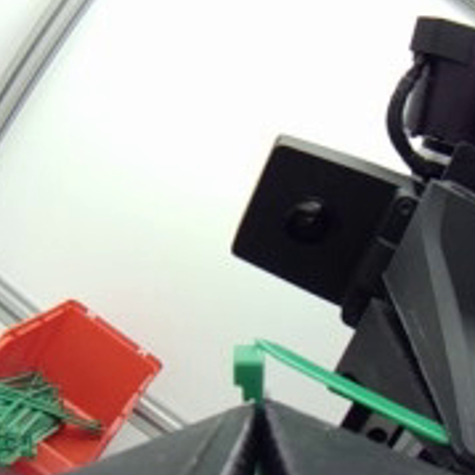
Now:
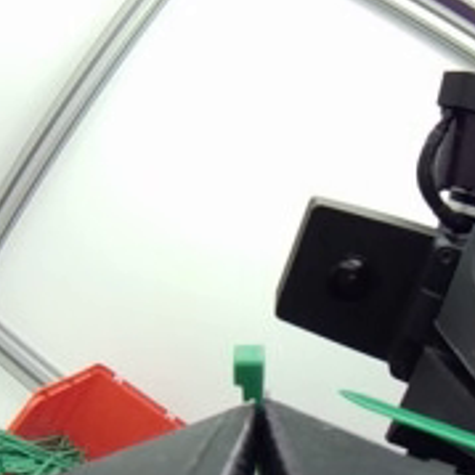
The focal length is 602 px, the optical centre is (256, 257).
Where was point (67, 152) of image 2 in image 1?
[43, 85]
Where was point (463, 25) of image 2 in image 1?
out of view
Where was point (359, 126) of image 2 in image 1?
[340, 60]
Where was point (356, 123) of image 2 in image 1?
[338, 57]
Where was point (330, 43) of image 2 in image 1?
out of view
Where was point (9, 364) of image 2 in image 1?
out of view
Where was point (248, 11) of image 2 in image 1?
out of view
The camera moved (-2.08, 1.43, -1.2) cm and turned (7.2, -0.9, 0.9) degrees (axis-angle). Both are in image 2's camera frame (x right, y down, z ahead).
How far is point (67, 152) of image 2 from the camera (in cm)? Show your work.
Match in image 1: (43, 85)
Lens distortion: too large to triangulate
Depth ≈ 86.5 cm
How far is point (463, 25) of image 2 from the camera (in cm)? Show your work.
Match in image 1: out of view, so can't triangulate
Depth ≈ 78.4 cm
